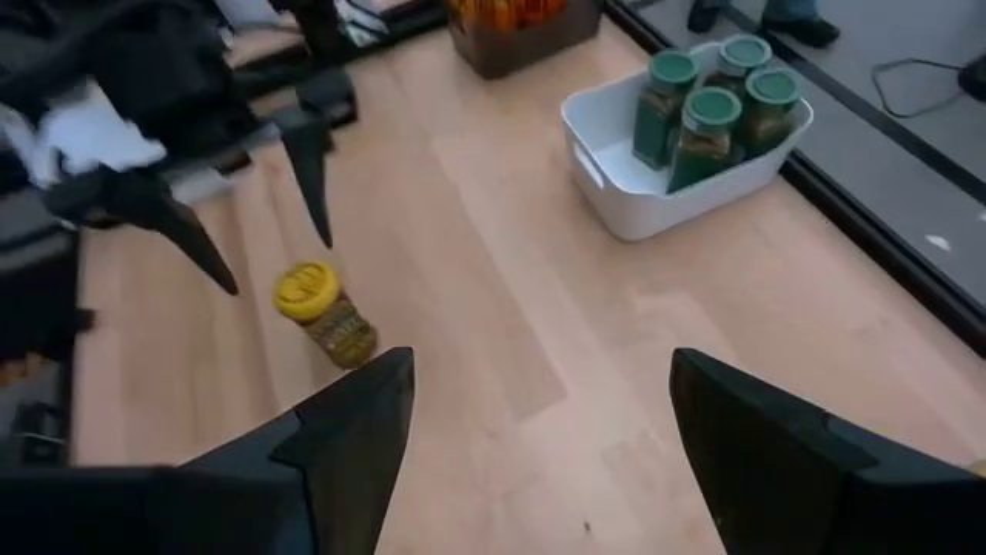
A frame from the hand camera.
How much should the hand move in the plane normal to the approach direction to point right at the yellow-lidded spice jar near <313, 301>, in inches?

It's 5.6 inches left and 3.4 inches down.

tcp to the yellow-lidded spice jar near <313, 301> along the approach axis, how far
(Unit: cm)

Looks like 23.8 centimetres.

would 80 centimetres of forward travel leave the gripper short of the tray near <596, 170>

No

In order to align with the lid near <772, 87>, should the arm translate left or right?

Going by the photo, right.

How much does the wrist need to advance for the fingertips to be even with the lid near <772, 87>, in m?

Estimated 0.349 metres.

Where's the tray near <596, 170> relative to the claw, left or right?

Looks like right.

